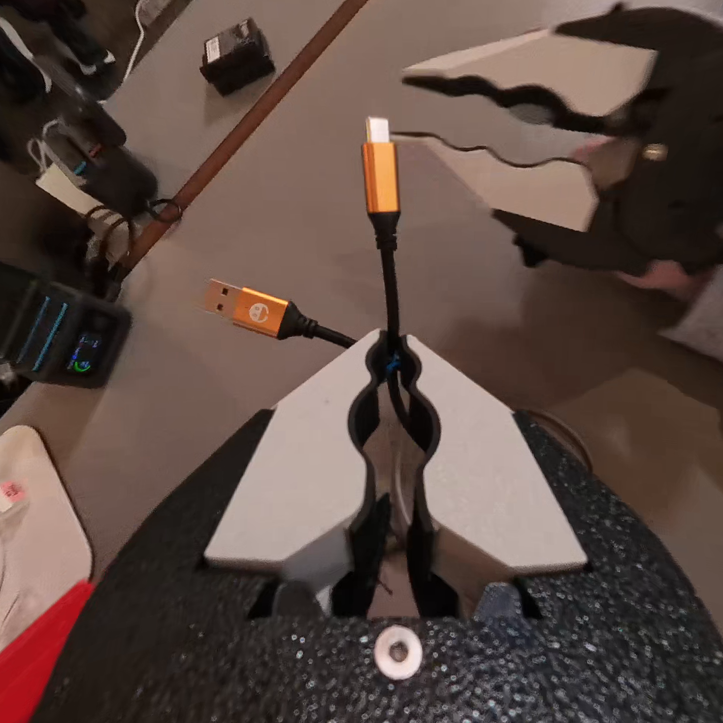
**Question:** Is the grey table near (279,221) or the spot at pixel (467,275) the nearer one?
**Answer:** spot at pixel (467,275)

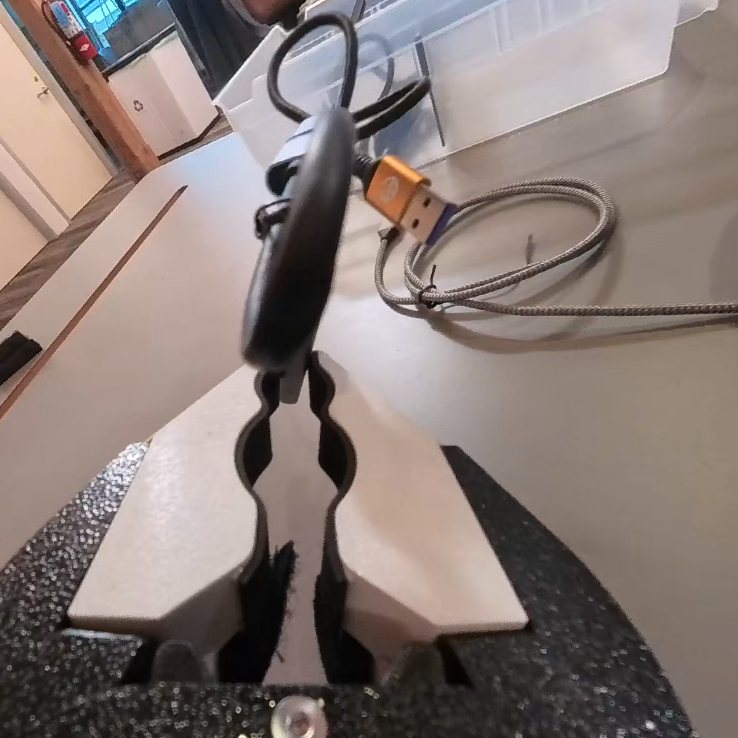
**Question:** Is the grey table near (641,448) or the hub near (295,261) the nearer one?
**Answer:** hub

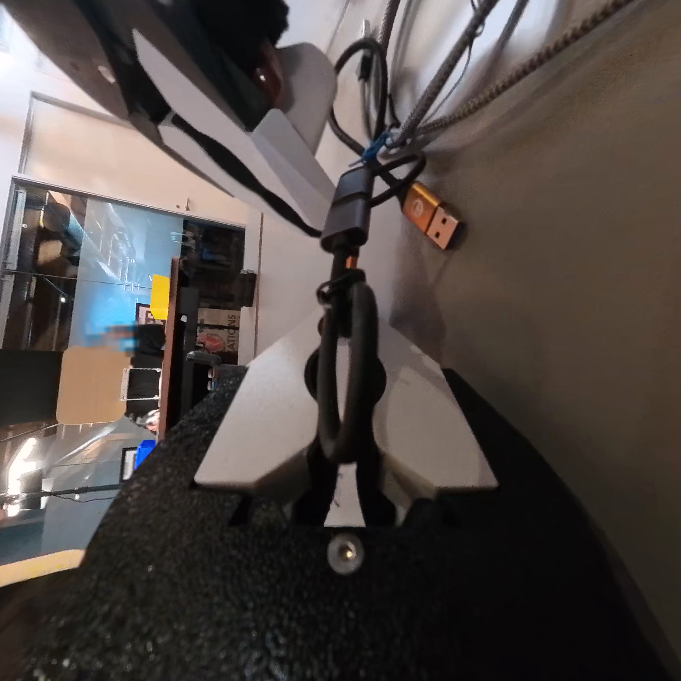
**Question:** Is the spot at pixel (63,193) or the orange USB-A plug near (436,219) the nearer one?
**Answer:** orange USB-A plug near (436,219)

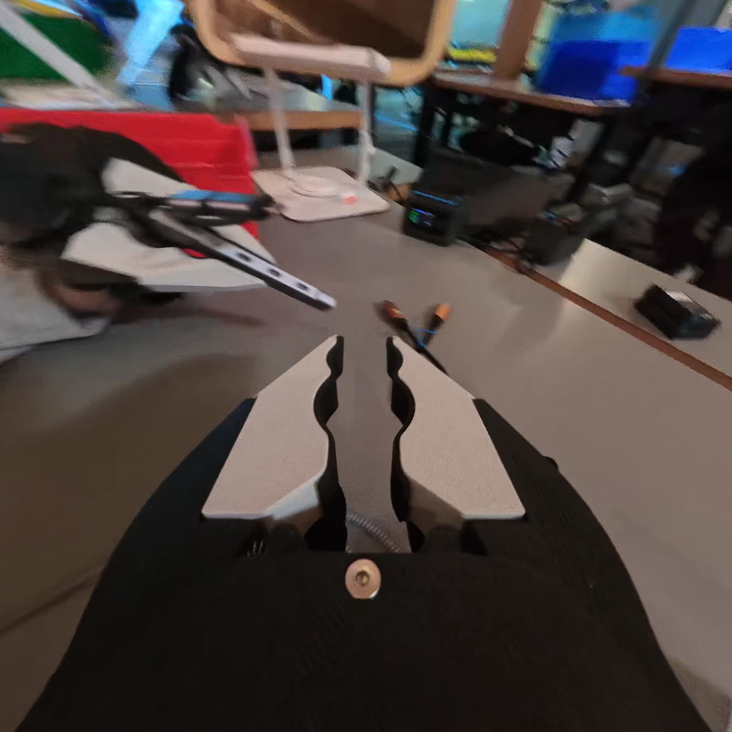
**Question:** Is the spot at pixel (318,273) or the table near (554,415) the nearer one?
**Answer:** table near (554,415)

